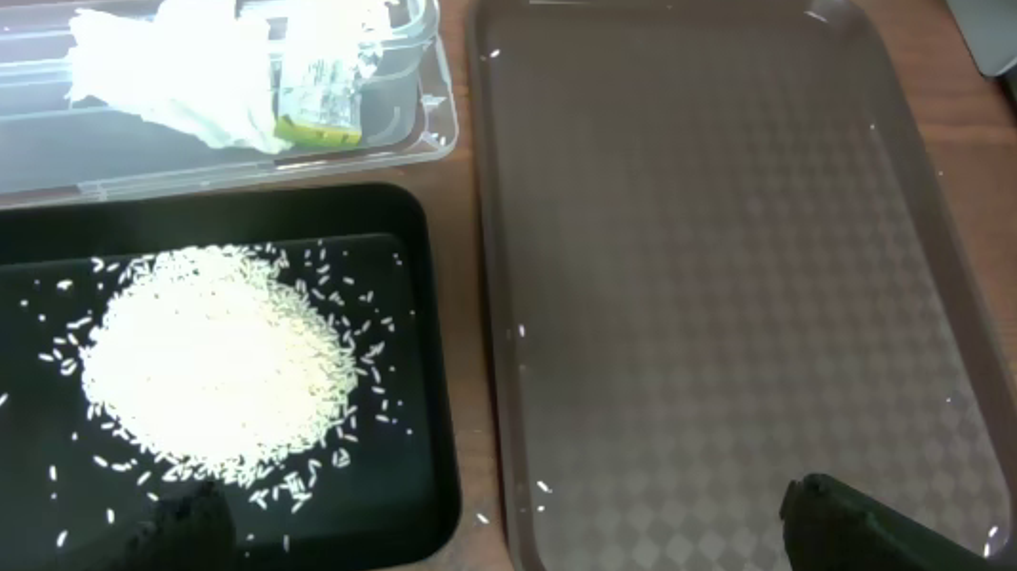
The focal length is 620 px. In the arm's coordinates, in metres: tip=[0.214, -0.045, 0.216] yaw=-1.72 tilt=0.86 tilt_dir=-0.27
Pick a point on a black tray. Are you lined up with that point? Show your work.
Black tray: at (433, 372)
Going straight down, the gripper lands at: (439, 534)
Offset right in the image: about -0.006 m
Offset up in the image: about 0.080 m
Image right, in the arm's axes = (cos(yaw), sin(yaw)) = (cos(-1.72), sin(-1.72)) = (-0.149, -0.989)
Image up, in the arm's axes = (-sin(yaw), cos(yaw)) = (0.989, -0.149)
Move = offset right * image right + offset up * image up = -0.006 * (-0.149, -0.989) + 0.080 * (0.989, -0.149) = (0.080, -0.006) m
Goal = tip + move = (0.214, -0.045) + (0.080, -0.006) = (0.294, -0.051) m
Distance to move = sqrt(0.080^2 + (-0.006)^2) = 0.080 m
Lined up (within 0.02 m)? 0.080 >= 0.02, so no
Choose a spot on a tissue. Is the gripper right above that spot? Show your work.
Tissue: at (176, 73)
Going straight down, the gripper lands at: (439, 534)
Offset right in the image: about -0.161 m
Offset up in the image: about 0.242 m
Image right, in the arm's axes = (cos(yaw), sin(yaw)) = (cos(-1.72), sin(-1.72)) = (-0.149, -0.989)
Image up, in the arm's axes = (-sin(yaw), cos(yaw)) = (0.989, -0.149)
Move = offset right * image right + offset up * image up = -0.161 * (-0.149, -0.989) + 0.242 * (0.989, -0.149) = (0.263, 0.123) m
Goal = tip + move = (0.214, -0.045) + (0.263, 0.123) = (0.477, 0.078) m
Distance to move = sqrt(0.263^2 + 0.123^2) = 0.290 m
Lined up (within 0.02 m)? 0.290 >= 0.02, so no
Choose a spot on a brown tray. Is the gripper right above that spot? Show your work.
Brown tray: at (749, 292)
Going straight down, the gripper lands at: (439, 534)
Offset right in the image: about 0.180 m
Offset up in the image: about 0.139 m
Image right, in the arm's axes = (cos(yaw), sin(yaw)) = (cos(-1.72), sin(-1.72)) = (-0.149, -0.989)
Image up, in the arm's axes = (-sin(yaw), cos(yaw)) = (0.989, -0.149)
Move = offset right * image right + offset up * image up = 0.180 * (-0.149, -0.989) + 0.139 * (0.989, -0.149) = (0.111, -0.199) m
Goal = tip + move = (0.214, -0.045) + (0.111, -0.199) = (0.325, -0.244) m
Distance to move = sqrt(0.111^2 + (-0.199)^2) = 0.228 m
Lined up (within 0.02 m)? 0.228 >= 0.02, so no
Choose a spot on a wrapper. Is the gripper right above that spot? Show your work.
Wrapper: at (326, 44)
Going straight down, the gripper lands at: (439, 534)
Offset right in the image: about -0.072 m
Offset up in the image: about 0.234 m
Image right, in the arm's axes = (cos(yaw), sin(yaw)) = (cos(-1.72), sin(-1.72)) = (-0.149, -0.989)
Image up, in the arm's axes = (-sin(yaw), cos(yaw)) = (0.989, -0.149)
Move = offset right * image right + offset up * image up = -0.072 * (-0.149, -0.989) + 0.234 * (0.989, -0.149) = (0.242, 0.036) m
Goal = tip + move = (0.214, -0.045) + (0.242, 0.036) = (0.456, -0.009) m
Distance to move = sqrt(0.242^2 + 0.036^2) = 0.245 m
Lined up (within 0.02 m)? 0.245 >= 0.02, so no
